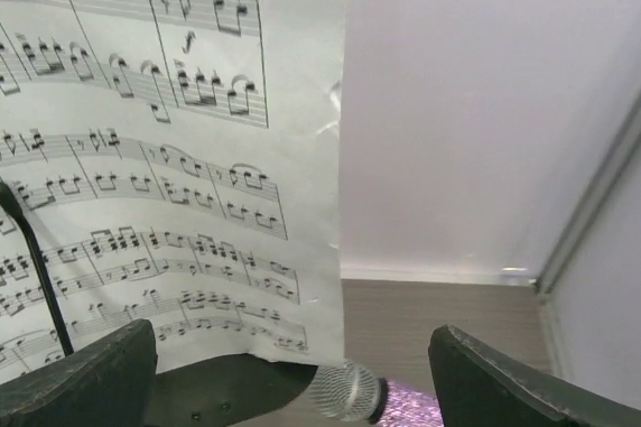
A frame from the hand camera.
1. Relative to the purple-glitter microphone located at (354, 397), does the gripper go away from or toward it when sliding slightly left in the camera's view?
away from
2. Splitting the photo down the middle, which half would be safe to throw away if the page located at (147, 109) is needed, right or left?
right
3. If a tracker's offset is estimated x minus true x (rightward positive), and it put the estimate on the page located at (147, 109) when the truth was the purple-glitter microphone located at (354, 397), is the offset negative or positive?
negative
